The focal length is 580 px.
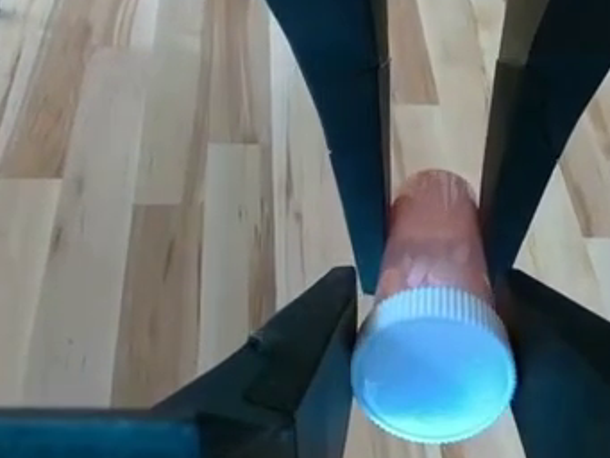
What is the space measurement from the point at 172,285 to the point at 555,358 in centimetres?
30.8

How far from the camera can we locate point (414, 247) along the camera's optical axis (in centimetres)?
10.4

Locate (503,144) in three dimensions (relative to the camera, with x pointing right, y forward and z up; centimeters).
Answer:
(4.1, 11.6, 1.8)

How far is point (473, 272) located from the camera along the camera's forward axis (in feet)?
0.320

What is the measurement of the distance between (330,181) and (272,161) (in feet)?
0.139

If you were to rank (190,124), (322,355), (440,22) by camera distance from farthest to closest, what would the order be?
(440,22)
(190,124)
(322,355)

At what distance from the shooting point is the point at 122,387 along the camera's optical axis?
0.332 metres

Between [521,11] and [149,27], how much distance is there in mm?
404

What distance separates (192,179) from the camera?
0.398 m

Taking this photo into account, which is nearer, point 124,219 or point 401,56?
point 124,219

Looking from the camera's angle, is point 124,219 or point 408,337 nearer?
point 408,337

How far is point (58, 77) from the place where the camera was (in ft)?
1.411

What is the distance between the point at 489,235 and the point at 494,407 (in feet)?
0.166

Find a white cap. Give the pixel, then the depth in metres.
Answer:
(433, 371), 0.084 metres

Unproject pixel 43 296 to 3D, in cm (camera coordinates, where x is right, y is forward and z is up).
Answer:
(-14.6, 35.3, -3.7)

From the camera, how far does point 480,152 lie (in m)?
0.431

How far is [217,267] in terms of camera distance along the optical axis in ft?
1.212

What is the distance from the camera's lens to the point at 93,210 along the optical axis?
0.382 metres
